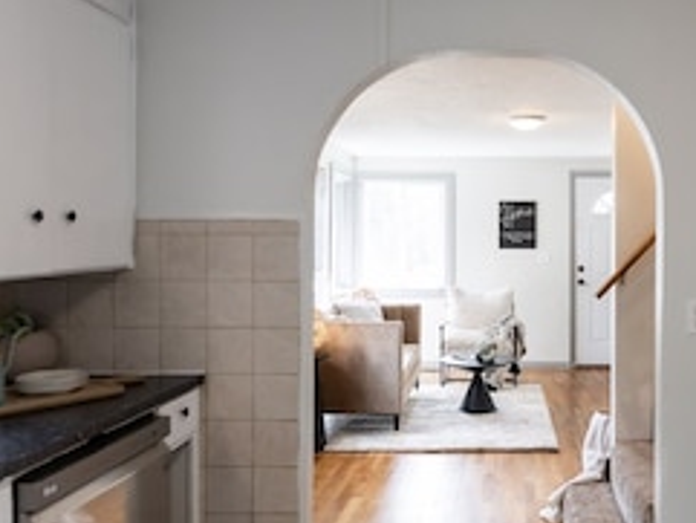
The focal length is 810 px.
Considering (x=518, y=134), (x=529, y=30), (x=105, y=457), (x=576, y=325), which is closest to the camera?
(x=105, y=457)

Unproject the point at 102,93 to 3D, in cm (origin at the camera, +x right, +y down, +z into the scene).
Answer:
(-70, -50, 258)

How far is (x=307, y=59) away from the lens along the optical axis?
8.71 feet

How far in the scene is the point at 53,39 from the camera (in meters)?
2.32

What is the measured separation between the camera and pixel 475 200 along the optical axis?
27.6 ft

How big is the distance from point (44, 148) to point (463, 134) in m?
4.90

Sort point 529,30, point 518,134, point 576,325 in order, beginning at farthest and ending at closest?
point 576,325 → point 518,134 → point 529,30

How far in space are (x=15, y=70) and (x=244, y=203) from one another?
2.54 feet

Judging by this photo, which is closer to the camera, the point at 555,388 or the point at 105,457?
the point at 105,457

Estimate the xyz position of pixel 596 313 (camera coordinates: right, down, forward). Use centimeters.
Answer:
(263, 54, 814)

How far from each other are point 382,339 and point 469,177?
344cm

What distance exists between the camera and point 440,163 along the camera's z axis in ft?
28.0

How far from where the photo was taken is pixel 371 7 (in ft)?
8.55

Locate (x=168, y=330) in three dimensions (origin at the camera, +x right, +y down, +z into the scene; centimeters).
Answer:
(-54, 22, 277)

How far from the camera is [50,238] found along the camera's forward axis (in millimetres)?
2328

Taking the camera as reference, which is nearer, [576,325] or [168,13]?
[168,13]

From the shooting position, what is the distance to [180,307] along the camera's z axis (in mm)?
2763

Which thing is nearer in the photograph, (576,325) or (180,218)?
(180,218)

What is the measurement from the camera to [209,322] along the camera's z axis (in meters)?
2.74

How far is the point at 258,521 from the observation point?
273 centimetres

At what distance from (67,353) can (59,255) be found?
0.56 metres

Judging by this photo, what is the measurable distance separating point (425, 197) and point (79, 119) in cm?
632

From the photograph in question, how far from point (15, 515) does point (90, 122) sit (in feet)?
3.75
